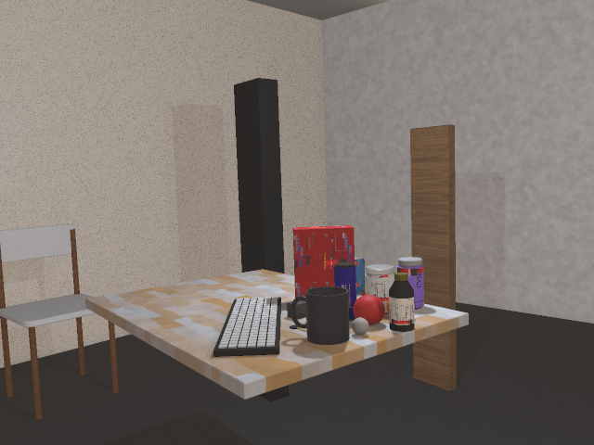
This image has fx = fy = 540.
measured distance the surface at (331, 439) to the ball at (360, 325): 1.2 metres
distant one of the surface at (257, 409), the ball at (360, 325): the surface at (257, 409)
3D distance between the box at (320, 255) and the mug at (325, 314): 0.3 metres
